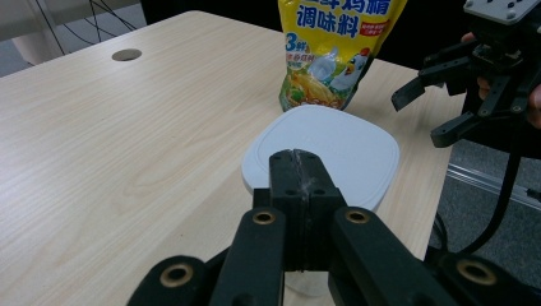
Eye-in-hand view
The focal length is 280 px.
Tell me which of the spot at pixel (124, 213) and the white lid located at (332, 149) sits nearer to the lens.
the white lid located at (332, 149)
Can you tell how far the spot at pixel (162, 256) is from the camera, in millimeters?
227 mm
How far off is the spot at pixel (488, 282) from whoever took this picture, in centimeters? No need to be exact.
5 cm
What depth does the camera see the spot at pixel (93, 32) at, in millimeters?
1385 mm
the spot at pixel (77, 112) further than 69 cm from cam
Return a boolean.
false
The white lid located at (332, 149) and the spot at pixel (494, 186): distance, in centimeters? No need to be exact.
125 cm
